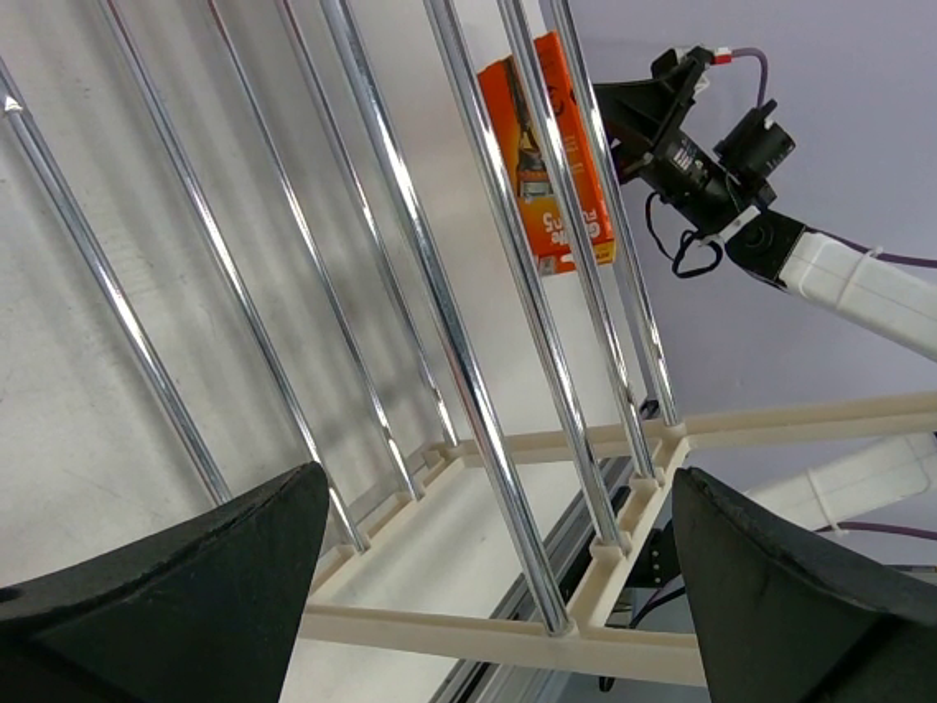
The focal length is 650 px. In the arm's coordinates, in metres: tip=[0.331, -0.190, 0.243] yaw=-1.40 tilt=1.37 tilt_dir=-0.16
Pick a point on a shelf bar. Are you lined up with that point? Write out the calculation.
Shelf bar: at (364, 86)
Going straight down, the gripper lands at: (53, 525)
Error right in the image ≈ -0.024 m, after correcting for the viewing angle (in raw pixels, the point is right of the landing spot)
Error up in the image ≈ 0.110 m
Image right, in the arm's axes = (cos(yaw), sin(yaw)) = (cos(-1.40), sin(-1.40)) = (0.170, -0.985)
Image up, in the arm's axes = (-sin(yaw), cos(yaw)) = (0.985, 0.170)
Move = error right · image right + error up · image up = -0.024 · (0.170, -0.985) + 0.110 · (0.985, 0.170) = (0.104, 0.042) m
Target = tip + move = (0.331, -0.190) + (0.104, 0.042) = (0.435, -0.148) m
Length of the move = √(0.104² + 0.042²) = 0.112 m
Lined up (within 0.02 m)? 0.112 ≥ 0.02, so no
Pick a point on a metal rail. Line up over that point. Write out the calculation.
Metal rail: at (27, 132)
Going straight down, the gripper lands at: (53, 525)
Error right in the image ≈ -0.050 m
Error up in the image ≈ 0.152 m
Image right, in the arm's axes = (cos(yaw), sin(yaw)) = (cos(-1.40), sin(-1.40)) = (0.170, -0.985)
Image up, in the arm's axes = (-sin(yaw), cos(yaw)) = (0.985, 0.170)
Move = error right · image right + error up · image up = -0.050 · (0.170, -0.985) + 0.152 · (0.985, 0.170) = (0.141, 0.075) m
Target = tip + move = (0.331, -0.190) + (0.141, 0.075) = (0.472, -0.115) m
Length of the move = √(0.141² + 0.075²) = 0.160 m
Lined up to begin with (within 0.02 m)? 0.160 ≥ 0.02, so no
